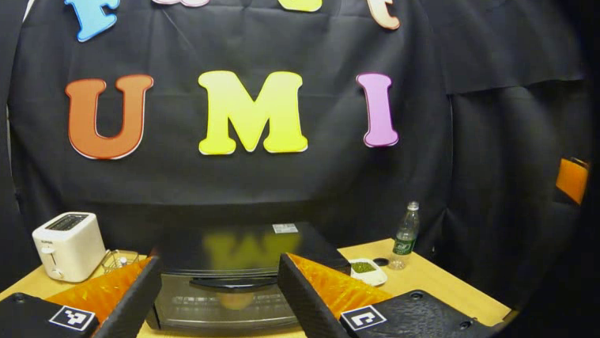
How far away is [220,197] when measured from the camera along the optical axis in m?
0.687

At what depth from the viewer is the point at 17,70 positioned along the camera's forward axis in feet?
1.231

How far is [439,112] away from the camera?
0.824 meters

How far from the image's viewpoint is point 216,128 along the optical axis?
0.689m

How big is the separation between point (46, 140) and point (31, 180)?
0.607ft

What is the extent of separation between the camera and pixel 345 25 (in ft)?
2.583

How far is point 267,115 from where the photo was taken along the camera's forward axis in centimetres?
74.0

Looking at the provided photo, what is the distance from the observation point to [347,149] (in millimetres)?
812

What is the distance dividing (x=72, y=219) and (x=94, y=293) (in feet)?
1.913

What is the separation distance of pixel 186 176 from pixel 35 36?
33.83 inches

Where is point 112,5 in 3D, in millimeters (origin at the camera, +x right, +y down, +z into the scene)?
(-606, -669, 522)

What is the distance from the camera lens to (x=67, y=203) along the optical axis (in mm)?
520

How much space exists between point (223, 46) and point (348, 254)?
824 millimetres

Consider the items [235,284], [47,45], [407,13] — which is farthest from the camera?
[407,13]

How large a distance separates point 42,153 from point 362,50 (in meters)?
1.179

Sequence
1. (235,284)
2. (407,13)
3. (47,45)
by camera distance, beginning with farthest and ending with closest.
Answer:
(407,13) > (47,45) > (235,284)

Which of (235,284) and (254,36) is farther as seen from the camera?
(254,36)

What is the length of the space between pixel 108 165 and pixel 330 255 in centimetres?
64.9

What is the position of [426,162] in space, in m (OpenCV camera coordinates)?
(0.487, -0.016, 0.873)

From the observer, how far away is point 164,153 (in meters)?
0.633

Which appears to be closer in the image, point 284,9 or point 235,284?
point 235,284

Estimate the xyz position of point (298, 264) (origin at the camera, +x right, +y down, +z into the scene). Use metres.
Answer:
(0.002, 0.061, 0.135)

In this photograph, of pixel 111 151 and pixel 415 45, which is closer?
pixel 111 151
